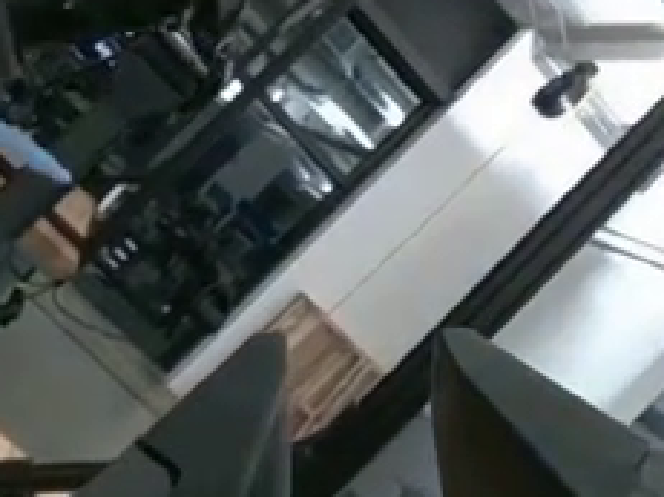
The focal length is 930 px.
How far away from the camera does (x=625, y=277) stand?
488.9 centimetres

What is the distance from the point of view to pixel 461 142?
17.063ft

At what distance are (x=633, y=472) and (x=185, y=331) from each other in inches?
89.50

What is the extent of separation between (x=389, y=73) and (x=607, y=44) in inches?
45.62

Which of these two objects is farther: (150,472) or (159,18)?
(159,18)

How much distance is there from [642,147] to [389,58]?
170.54 inches

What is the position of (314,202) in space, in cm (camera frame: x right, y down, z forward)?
(-10.0, -25.2, 506.7)

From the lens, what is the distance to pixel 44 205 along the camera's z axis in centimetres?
79.0

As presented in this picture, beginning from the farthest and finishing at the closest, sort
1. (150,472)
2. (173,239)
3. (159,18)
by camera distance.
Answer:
(173,239), (159,18), (150,472)

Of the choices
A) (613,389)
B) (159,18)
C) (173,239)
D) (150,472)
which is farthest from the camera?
(613,389)

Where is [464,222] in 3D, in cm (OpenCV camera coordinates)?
(72.5, -14.6, 520.9)

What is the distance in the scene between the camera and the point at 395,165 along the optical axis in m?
5.146

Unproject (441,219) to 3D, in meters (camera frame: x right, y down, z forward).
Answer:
(0.597, -0.162, 5.198)

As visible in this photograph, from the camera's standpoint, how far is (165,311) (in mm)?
2379

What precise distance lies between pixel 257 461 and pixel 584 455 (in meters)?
0.026

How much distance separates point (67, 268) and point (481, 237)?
3.473m

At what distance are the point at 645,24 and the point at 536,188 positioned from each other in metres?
1.221

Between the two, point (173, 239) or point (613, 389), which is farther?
point (613, 389)

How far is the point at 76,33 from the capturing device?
21.90 inches

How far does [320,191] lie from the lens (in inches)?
199.19

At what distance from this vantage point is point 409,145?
16.870 ft

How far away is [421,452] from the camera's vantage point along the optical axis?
3.679m
